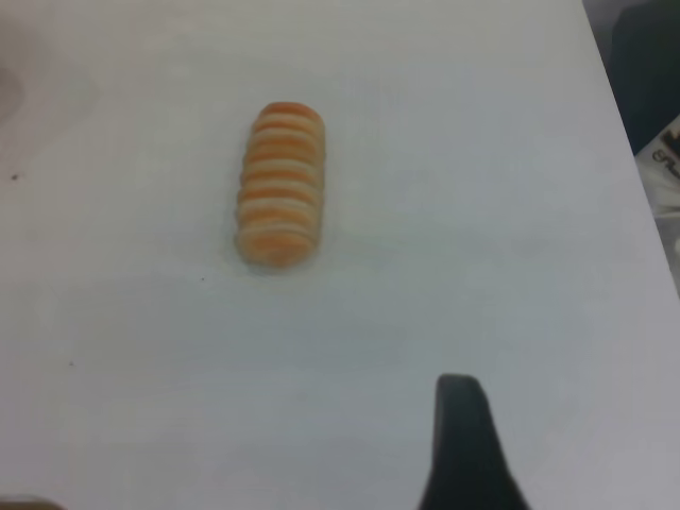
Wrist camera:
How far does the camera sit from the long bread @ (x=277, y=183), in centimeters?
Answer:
46.8
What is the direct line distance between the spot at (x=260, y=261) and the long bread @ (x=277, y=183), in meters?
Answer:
0.060
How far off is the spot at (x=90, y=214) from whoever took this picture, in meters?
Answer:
0.494
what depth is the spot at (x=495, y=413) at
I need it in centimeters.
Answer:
43.3
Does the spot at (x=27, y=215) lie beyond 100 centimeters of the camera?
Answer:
No.
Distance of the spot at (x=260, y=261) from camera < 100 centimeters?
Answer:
Yes.
